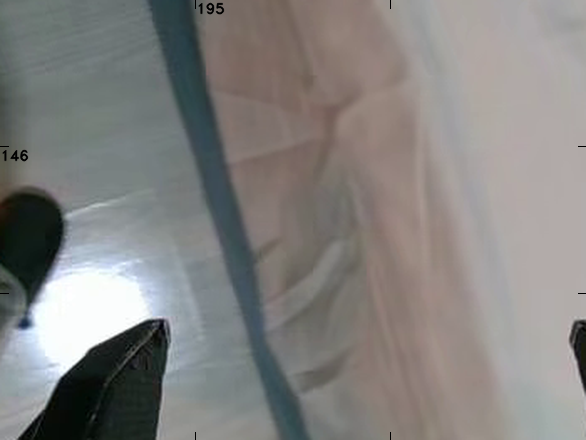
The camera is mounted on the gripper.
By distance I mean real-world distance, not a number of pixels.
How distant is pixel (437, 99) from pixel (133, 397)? Around 16.9 cm
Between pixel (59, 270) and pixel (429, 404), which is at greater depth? Pixel (59, 270)
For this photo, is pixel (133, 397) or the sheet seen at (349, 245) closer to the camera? Pixel (133, 397)
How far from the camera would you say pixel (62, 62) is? Around 59.7 cm
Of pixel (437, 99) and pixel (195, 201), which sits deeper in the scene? Pixel (195, 201)
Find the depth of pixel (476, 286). Around 23.9 cm
